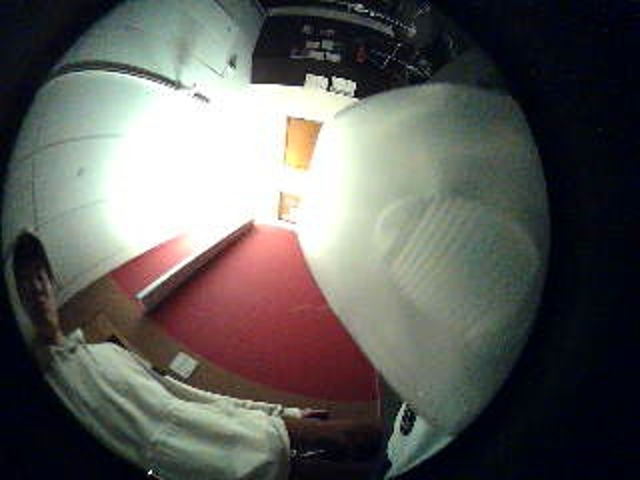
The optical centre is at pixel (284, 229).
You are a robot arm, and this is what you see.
[request] For this photo, is the spot at pixel column 279, row 123 or the spot at pixel column 321, row 101 closer to the camera?
[reply] spot at pixel column 321, row 101
[request] How far back from the lens is the spot at pixel column 285, row 169 (meters)?
[reply] 3.42
[request] The spot at pixel column 295, row 149 — depth (meters)?
[reply] 3.07
